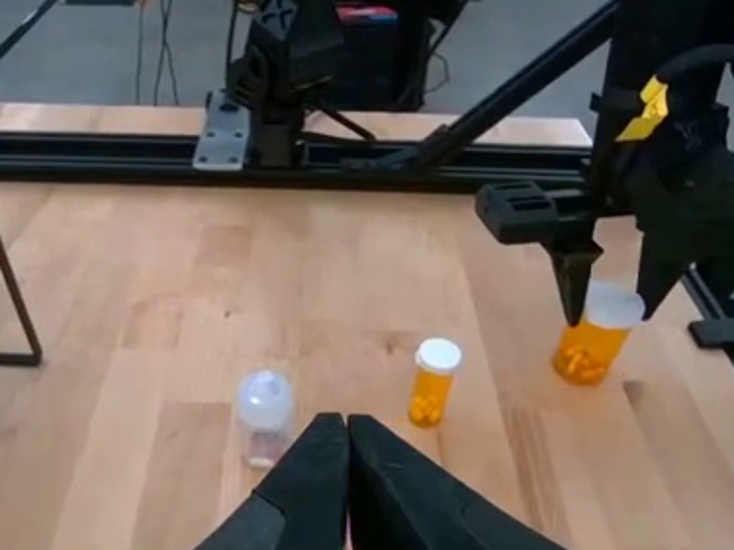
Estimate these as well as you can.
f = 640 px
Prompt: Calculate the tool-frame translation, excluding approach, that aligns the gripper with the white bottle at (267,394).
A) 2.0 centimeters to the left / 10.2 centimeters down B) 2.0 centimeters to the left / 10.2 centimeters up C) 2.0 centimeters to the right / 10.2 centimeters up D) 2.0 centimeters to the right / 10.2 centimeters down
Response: A

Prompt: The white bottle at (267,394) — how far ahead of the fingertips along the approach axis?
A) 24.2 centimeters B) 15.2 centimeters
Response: A

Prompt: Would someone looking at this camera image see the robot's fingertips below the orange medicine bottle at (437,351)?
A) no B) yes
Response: B

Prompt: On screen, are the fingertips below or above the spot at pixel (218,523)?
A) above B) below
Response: A

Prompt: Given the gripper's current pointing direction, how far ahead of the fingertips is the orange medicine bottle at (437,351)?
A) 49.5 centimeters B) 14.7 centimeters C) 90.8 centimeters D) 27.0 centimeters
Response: D

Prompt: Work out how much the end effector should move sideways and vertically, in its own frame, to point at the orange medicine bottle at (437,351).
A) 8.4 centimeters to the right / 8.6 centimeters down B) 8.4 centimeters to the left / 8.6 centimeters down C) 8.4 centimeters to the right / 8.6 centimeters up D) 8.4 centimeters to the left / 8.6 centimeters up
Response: A

